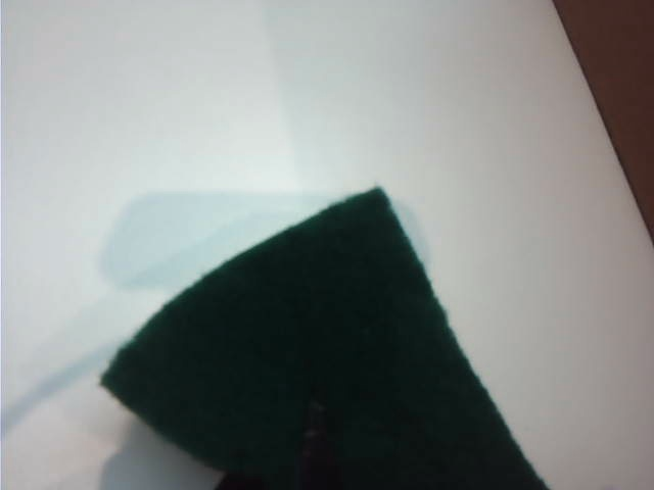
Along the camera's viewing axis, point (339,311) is 84 millimeters out.
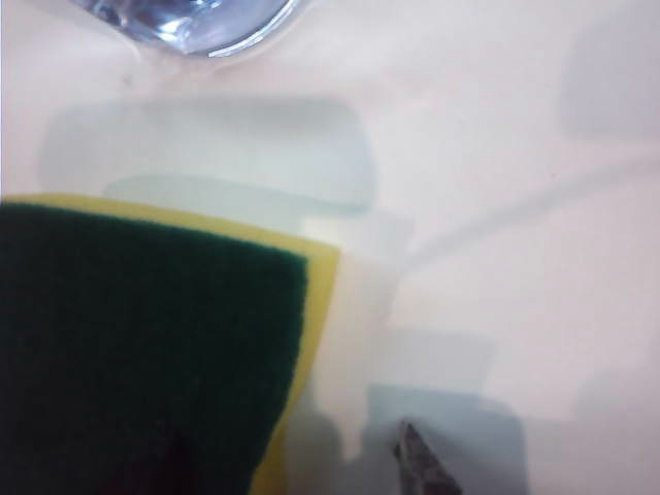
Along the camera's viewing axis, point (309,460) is 107 millimeters out.
